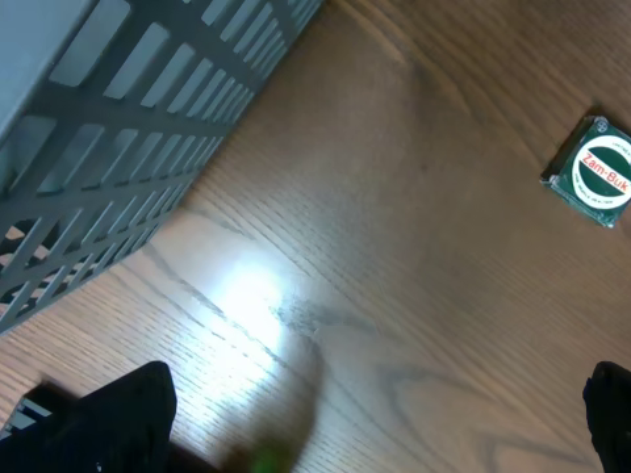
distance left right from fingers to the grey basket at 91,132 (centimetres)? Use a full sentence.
For the fingers to line up with the grey basket at 91,132, the hand should shift 9.5 cm to the left.
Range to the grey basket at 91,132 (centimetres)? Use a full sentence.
The estimated depth of the grey basket at 91,132 from the camera is 14.2 cm.
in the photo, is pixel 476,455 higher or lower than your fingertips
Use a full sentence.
In the photo, pixel 476,455 appears lower than the fingertips.
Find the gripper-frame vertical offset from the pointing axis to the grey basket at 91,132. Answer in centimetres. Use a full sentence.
Measured in the wrist cam image, the grey basket at 91,132's vertical distance from the end effector's aim line is 4.1 cm up.
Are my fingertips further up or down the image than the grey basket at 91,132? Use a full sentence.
In the image, the fingertips appear further down.
